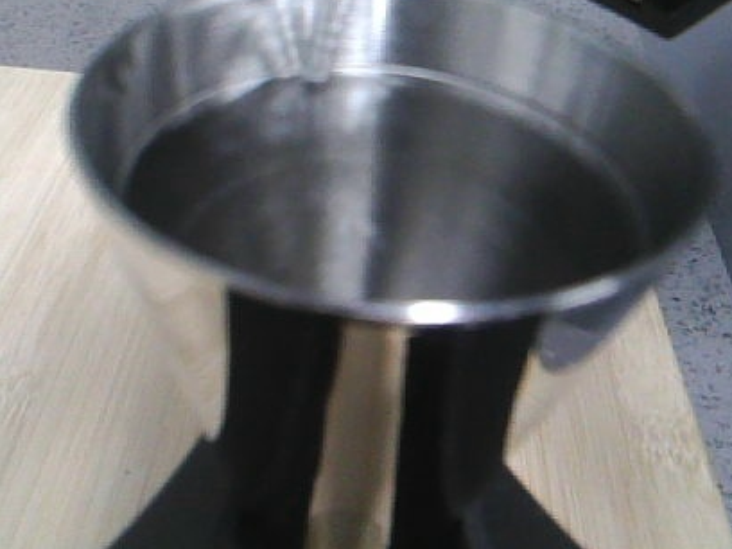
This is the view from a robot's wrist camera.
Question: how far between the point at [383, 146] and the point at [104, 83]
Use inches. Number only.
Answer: 1

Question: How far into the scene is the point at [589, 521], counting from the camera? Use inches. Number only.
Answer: 8

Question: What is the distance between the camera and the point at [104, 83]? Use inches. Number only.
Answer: 3

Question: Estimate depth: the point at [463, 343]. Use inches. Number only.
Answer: 2

